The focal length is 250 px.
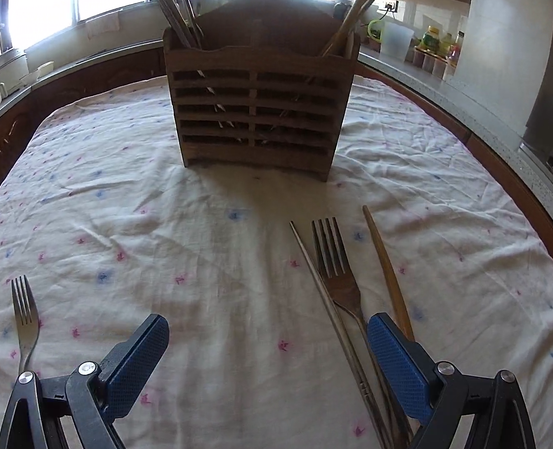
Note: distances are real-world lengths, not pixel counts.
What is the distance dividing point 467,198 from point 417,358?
0.884 feet

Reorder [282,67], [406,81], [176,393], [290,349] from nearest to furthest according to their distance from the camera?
[176,393], [290,349], [282,67], [406,81]

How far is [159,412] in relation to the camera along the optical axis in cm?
9.4

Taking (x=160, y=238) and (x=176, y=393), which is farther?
(x=160, y=238)

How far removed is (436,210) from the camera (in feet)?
0.73

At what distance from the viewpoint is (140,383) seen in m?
0.07

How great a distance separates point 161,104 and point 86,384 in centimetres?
40.1

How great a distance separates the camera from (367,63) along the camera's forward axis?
2.198 ft

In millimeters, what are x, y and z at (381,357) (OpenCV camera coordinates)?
(46, 56, 92)

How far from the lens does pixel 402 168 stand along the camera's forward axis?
0.27 m

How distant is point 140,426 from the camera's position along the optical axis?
0.285 feet

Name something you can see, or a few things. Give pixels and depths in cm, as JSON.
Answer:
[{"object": "metal chopstick", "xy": [328, 299], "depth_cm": 15.2}, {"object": "flowered tablecloth", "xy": [203, 262], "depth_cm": 16.2}, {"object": "slatted wooden utensil holder", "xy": [257, 109], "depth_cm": 19.2}, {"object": "fork", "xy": [338, 270], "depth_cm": 16.6}, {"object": "wooden chopstick", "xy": [388, 270], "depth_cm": 17.1}]

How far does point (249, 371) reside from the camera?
118 mm

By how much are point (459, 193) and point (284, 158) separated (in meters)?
0.22

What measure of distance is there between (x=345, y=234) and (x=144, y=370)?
160mm

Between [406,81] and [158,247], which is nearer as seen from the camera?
[158,247]

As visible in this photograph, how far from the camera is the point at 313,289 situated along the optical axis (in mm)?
156

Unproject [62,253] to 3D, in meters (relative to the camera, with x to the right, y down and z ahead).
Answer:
(-0.171, 0.020, 0.151)
